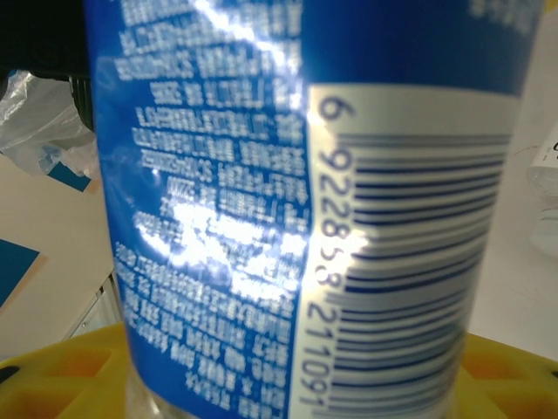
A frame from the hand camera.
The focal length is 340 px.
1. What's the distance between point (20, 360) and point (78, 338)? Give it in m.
0.010 meters.
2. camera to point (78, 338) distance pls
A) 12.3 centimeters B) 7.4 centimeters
B
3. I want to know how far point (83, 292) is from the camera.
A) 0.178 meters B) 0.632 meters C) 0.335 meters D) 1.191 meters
B
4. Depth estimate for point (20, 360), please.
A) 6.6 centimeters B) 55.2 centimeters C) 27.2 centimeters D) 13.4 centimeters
A
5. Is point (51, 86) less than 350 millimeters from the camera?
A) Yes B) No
A
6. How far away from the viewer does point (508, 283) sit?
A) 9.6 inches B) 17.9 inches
A
